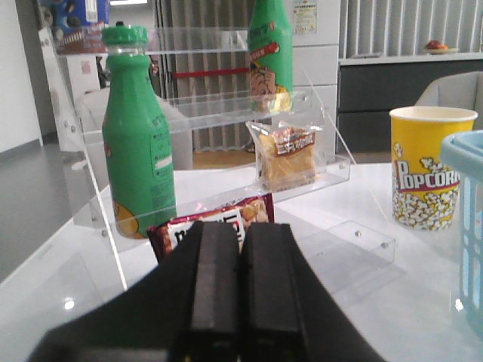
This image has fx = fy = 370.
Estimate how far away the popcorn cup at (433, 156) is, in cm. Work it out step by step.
True size ≈ 19.9 cm
Edges: (433, 106), (433, 229)
Size in the image = 229 − 106 = 123 px
Distance = focal length × true size ÷ size in the image = 370 × 19.9 ÷ 123 = 59.9 cm
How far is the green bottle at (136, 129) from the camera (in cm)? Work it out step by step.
True size ≈ 6.2 cm
Edges: (102, 134), (167, 125)
Size in the image = √((167 − 102)² + (134 − 125)²) = 66 px
Distance = focal length × true size ÷ size in the image = 370 × 6.2 ÷ 66 = 34.8 cm
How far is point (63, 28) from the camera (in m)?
0.44
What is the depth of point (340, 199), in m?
0.72
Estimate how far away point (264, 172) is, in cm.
48.2
